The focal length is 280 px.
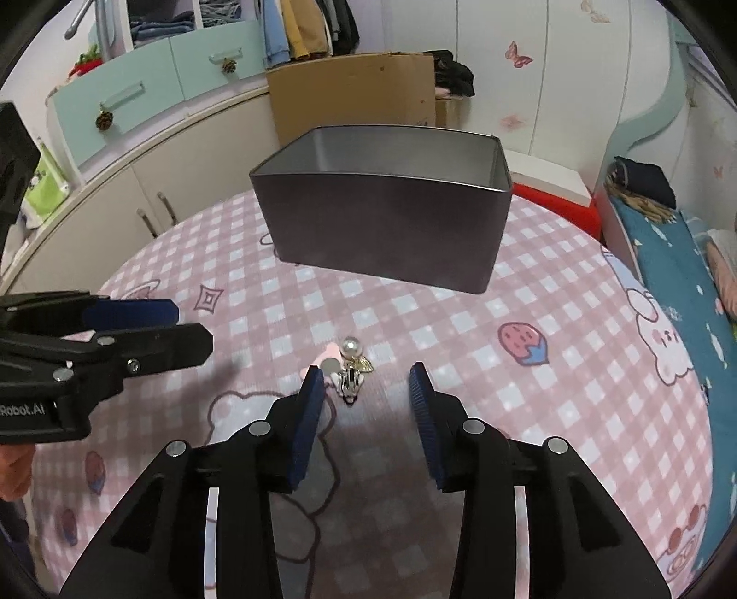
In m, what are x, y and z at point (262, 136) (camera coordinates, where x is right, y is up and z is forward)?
(-0.332, 0.557, 0.771)

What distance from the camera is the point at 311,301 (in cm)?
16.7

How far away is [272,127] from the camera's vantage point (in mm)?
790

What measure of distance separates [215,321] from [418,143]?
0.617 ft

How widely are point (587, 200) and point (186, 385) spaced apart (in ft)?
4.230

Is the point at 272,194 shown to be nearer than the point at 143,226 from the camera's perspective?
Yes

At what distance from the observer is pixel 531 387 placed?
119 mm

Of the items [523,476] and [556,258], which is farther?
[556,258]

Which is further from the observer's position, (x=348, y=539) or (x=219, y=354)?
(x=219, y=354)

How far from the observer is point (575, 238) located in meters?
0.185

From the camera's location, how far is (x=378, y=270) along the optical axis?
171 mm

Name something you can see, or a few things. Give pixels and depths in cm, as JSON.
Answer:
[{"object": "pink checked tablecloth", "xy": [529, 392], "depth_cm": 11.8}, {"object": "open grey tin box", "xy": [382, 230], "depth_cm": 14.6}]

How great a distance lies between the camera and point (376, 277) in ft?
0.572

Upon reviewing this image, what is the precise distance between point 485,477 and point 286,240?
16.6 cm

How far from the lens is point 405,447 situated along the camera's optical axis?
111 mm

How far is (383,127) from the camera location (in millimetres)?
181

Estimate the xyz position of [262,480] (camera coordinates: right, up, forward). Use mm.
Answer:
(-26, -45, 60)

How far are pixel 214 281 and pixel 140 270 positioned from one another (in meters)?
0.114
